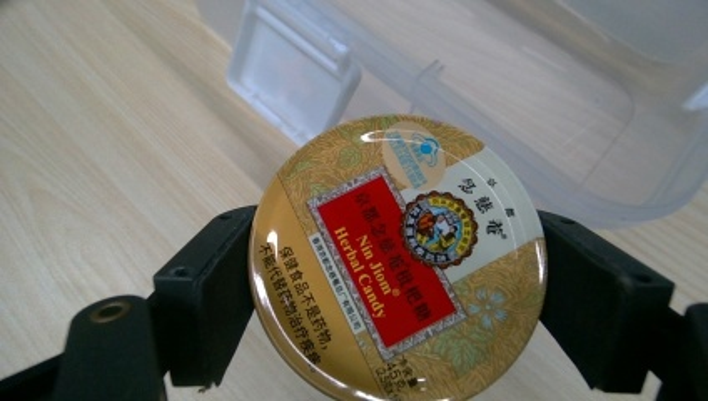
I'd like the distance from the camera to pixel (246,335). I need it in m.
roughly 0.199 m
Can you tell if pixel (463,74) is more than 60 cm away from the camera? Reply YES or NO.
NO
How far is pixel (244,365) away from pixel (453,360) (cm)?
roughly 15.4 cm
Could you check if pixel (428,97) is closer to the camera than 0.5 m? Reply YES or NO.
YES
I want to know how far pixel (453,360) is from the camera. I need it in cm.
roughly 7.3 cm
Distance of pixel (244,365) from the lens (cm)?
roughly 19.3 cm
